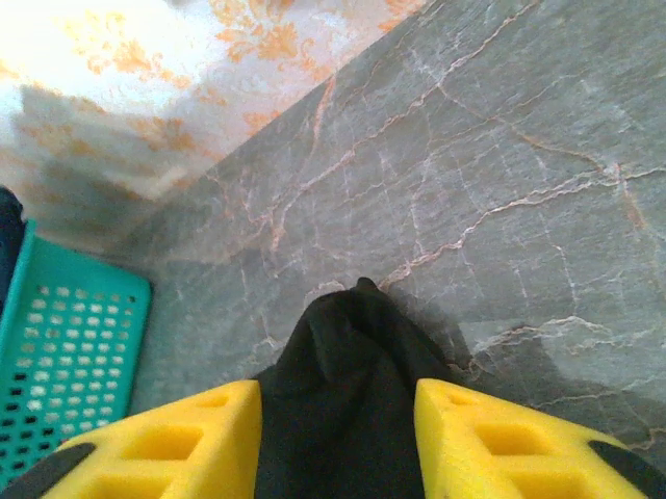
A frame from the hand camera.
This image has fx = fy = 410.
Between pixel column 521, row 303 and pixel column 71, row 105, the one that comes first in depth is pixel column 521, row 303.
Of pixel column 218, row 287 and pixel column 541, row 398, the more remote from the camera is pixel column 218, row 287.
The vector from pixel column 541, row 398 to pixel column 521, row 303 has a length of 0.027 m.
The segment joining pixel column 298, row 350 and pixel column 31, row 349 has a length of 0.260 m.
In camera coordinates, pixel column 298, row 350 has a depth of 0.142 m.
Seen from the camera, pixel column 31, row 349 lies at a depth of 0.293 m.
